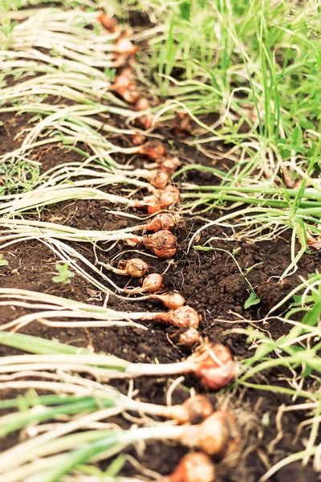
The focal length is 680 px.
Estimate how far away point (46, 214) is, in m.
1.040
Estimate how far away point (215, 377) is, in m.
0.798
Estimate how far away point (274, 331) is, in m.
0.909
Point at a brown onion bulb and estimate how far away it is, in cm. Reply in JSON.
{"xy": [214, 365], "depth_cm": 80.2}
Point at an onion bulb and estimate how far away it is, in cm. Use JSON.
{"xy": [176, 317], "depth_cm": 89.9}
